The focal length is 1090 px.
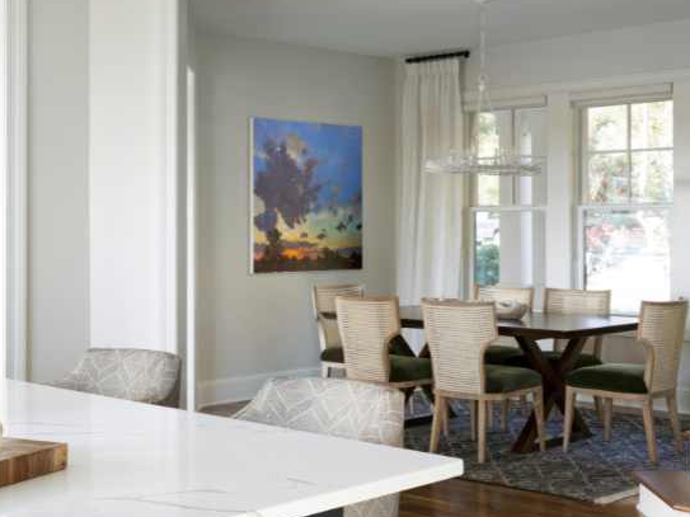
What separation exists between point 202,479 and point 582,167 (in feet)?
23.3

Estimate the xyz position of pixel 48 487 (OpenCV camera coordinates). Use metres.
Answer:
(-0.46, 0.35, 1.69)

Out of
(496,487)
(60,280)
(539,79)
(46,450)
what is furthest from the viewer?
(539,79)

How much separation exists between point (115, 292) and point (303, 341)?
14.3 feet

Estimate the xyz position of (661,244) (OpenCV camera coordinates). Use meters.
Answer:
(2.36, -0.10, 8.12)

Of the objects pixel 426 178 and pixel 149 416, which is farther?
pixel 426 178

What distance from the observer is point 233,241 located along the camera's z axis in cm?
839

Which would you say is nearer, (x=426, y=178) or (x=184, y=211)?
(x=184, y=211)

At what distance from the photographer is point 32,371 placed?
451cm

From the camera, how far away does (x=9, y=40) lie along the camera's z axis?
14.3 ft

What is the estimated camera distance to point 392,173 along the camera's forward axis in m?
9.52

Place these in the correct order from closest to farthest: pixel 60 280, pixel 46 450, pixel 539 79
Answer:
pixel 46 450 < pixel 60 280 < pixel 539 79

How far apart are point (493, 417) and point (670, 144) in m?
2.43

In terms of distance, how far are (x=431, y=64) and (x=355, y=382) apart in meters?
6.89

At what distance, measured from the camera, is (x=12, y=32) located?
4.37m

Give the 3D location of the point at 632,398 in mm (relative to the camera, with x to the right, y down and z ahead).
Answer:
(1604, 780, 6086)

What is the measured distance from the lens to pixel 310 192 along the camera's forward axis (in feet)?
29.1

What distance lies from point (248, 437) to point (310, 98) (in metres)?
6.96

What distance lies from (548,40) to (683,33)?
1113 millimetres

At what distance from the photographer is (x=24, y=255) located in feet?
14.6

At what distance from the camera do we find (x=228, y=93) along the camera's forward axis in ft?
27.2

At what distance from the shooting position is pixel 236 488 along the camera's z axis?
1.68 m

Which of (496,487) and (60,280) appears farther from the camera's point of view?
(496,487)
